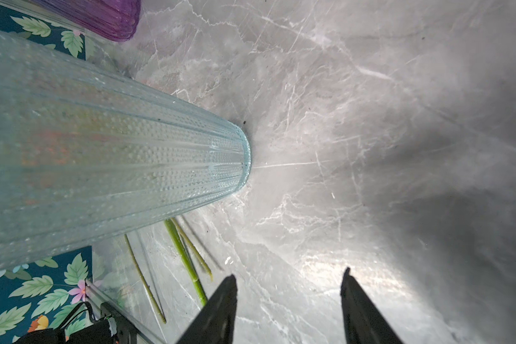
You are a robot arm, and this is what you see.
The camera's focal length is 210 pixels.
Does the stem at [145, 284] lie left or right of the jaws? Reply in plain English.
To line up with the stem at [145, 284], the gripper must shift left.
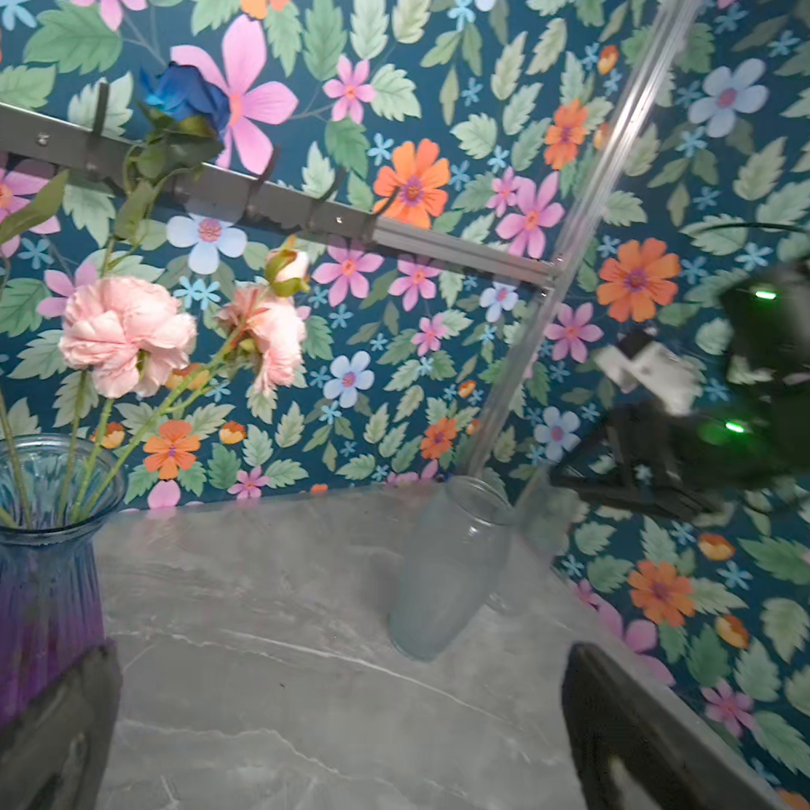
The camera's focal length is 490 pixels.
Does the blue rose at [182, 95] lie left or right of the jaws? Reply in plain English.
To line up with the blue rose at [182, 95], the gripper must shift left.
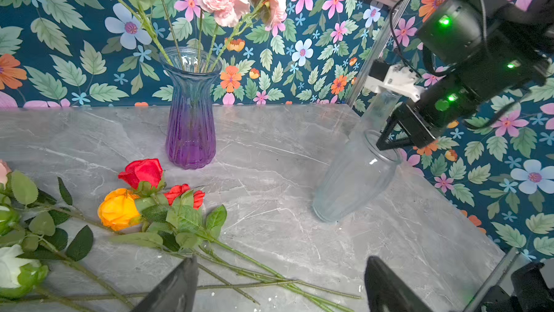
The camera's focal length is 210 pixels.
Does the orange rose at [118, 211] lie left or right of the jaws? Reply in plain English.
To line up with the orange rose at [118, 211], the gripper must shift left.
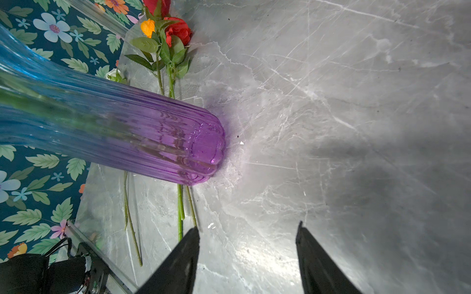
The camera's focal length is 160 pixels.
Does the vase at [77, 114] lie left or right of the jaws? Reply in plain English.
To line up with the vase at [77, 114], the gripper must shift left.
